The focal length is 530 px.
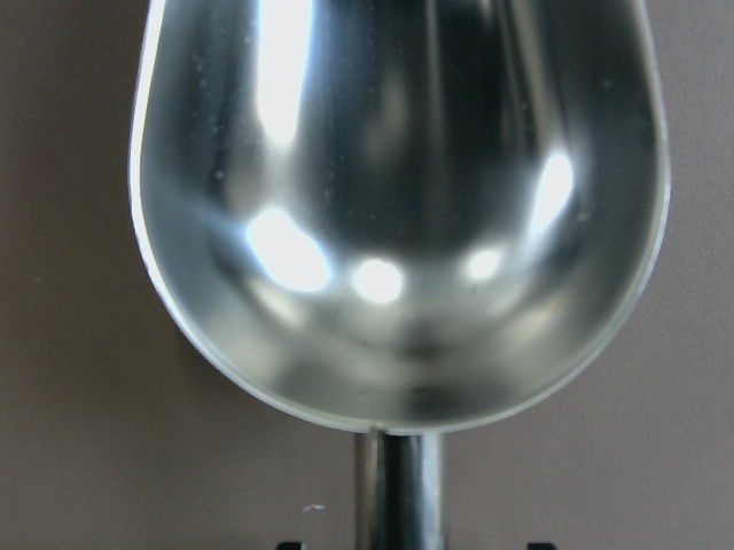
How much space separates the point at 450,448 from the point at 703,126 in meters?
0.110

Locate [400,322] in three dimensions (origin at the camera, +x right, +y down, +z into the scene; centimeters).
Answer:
(0.8, 1.2, 12.6)

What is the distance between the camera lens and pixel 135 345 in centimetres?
14.4

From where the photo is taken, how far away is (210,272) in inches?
4.40

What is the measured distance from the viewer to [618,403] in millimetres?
150

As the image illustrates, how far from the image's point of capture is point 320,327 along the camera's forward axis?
12.1 centimetres

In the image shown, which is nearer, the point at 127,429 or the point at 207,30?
the point at 207,30

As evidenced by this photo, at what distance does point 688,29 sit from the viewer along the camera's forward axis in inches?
5.23

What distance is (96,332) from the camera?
0.144 m

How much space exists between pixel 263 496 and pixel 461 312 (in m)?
0.080

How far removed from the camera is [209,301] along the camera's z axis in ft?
0.351

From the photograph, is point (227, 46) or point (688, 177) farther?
point (688, 177)

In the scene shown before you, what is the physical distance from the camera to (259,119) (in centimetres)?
12.2

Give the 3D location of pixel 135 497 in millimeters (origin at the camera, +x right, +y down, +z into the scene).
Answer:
(-67, 64, 152)

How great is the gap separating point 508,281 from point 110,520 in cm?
13.1

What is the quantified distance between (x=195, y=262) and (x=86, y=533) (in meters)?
0.101

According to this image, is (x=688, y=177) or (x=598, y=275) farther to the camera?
(x=688, y=177)

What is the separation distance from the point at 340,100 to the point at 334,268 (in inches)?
1.63

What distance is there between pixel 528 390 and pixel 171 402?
0.096 metres

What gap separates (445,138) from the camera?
5.23 inches

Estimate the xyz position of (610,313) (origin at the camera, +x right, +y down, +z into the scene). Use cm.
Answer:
(5.2, 0.9, 11.3)
